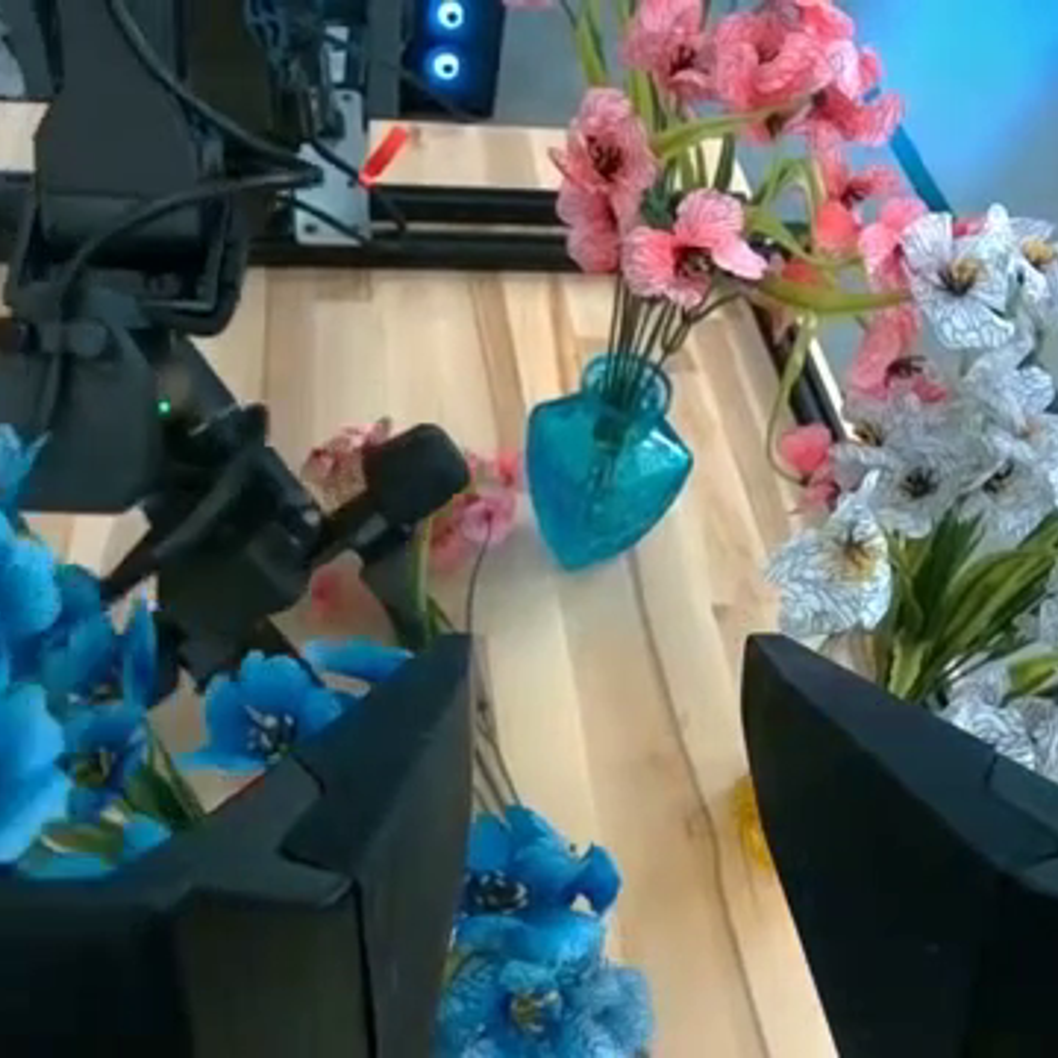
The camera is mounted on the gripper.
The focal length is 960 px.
How wide should I open the fingers to get around the teal vase at (609, 454)? In centimetres, please.
8.2
